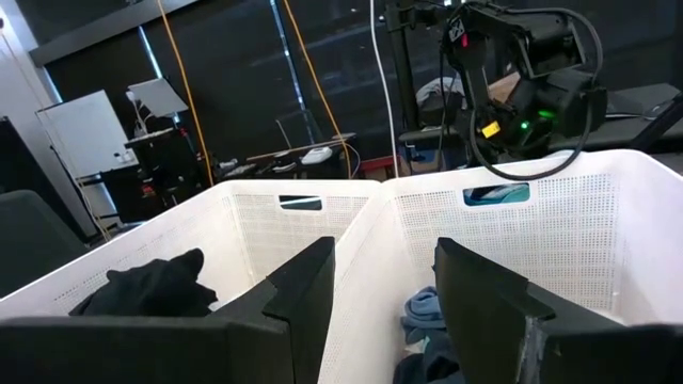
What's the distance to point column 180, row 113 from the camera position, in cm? 349.5
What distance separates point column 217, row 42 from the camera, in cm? 325.0
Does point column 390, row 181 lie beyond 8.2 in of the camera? yep
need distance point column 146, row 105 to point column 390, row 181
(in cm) 357.4
